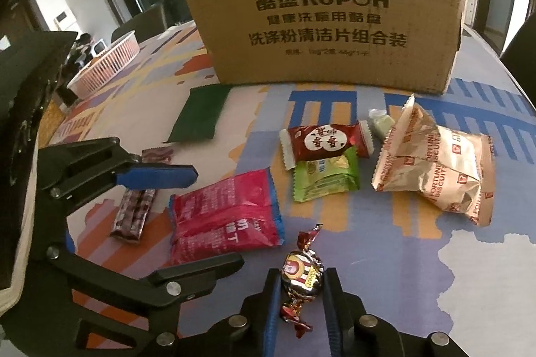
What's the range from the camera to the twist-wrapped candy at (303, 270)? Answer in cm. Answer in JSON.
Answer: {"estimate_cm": 11.0}
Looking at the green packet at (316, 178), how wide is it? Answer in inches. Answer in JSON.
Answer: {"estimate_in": 0.9}
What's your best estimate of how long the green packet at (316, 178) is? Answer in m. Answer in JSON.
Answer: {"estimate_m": 0.042}
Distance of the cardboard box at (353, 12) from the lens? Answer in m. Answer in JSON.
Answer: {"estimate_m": 0.133}
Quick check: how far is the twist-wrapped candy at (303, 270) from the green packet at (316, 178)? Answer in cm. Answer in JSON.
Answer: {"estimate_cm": 6.0}
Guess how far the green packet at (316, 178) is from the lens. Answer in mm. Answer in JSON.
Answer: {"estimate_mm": 146}
